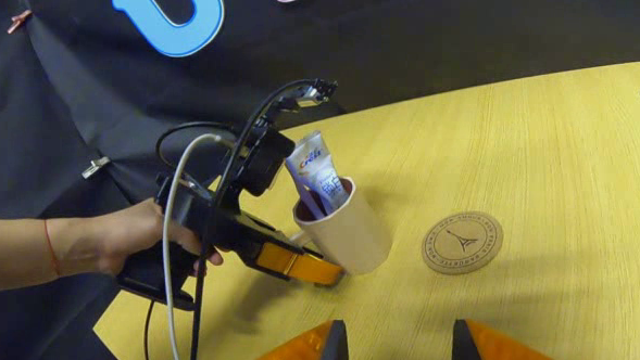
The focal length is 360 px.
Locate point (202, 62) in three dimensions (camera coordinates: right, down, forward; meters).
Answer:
(-0.293, -0.312, 0.760)

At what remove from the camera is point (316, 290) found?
15.17 inches

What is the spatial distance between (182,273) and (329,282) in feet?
0.52

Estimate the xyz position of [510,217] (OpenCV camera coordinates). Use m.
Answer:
(0.193, 0.045, 0.316)

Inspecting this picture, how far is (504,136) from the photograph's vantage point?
0.42 m

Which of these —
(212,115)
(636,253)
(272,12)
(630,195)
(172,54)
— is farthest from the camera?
(212,115)

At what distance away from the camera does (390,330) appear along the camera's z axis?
0.29 m

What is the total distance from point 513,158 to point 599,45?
30.5 centimetres

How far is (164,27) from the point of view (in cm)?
70.8

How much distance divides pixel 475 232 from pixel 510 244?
0.04 m

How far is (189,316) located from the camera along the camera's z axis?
1.578 feet

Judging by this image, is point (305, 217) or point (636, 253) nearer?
point (636, 253)

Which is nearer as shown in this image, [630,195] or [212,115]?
[630,195]

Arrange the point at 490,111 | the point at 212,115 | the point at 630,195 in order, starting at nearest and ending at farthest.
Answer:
the point at 630,195, the point at 490,111, the point at 212,115

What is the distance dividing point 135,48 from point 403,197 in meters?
0.84

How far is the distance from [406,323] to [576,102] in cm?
41.6

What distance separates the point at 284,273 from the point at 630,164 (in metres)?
0.39

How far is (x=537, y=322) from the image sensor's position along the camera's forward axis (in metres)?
0.21

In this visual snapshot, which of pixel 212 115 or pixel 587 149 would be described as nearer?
pixel 587 149

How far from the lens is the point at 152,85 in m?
0.88

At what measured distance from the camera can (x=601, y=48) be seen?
1.279ft

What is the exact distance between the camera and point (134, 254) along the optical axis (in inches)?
10.64

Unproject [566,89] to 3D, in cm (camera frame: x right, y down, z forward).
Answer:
(37.7, -16.4, 42.4)
